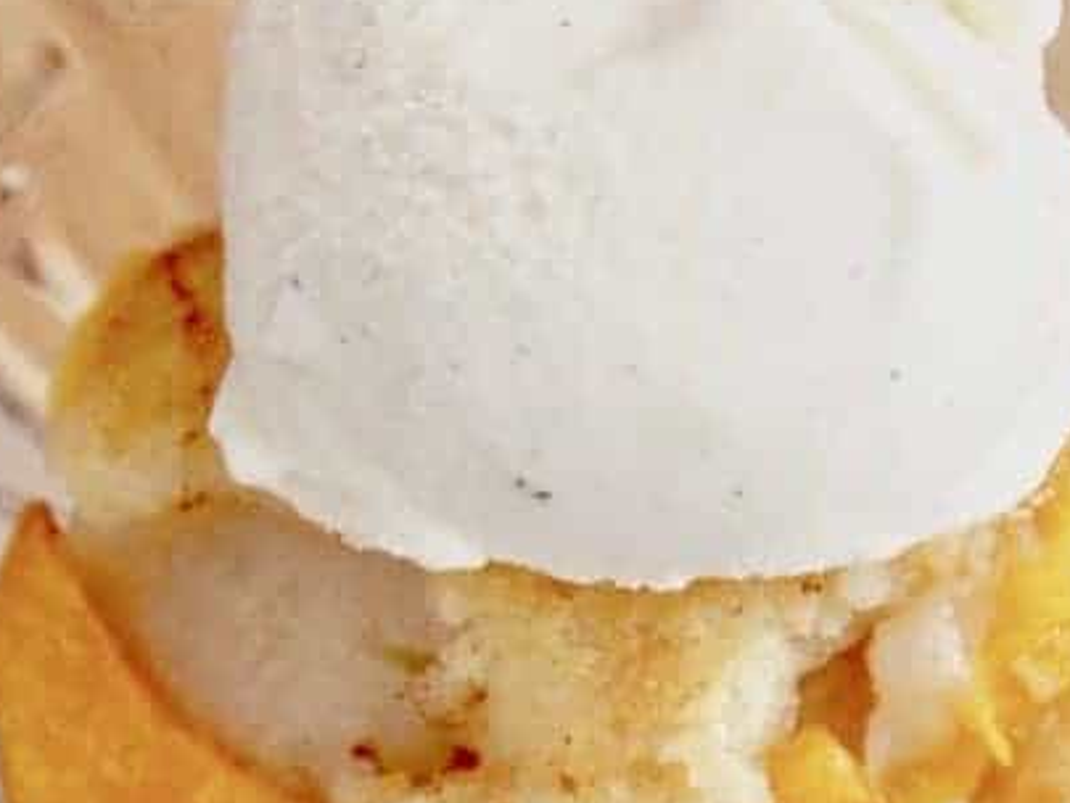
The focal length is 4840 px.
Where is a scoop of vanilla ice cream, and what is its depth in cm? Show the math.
Pixel: (661, 186)
Opposite edges: (228, 278), (1042, 93)
Apparent size = sqrt((1042 - 228)**2 + (278 - 93)**2) = 835 px
Physical size ~ 5.3 cm
Distance from the camera = focal length * physical size / apparent size = 4840 * 5.3 / 835 = 30.7 cm
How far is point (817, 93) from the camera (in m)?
0.302
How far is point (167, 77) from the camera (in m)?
0.352
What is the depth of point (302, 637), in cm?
33.0
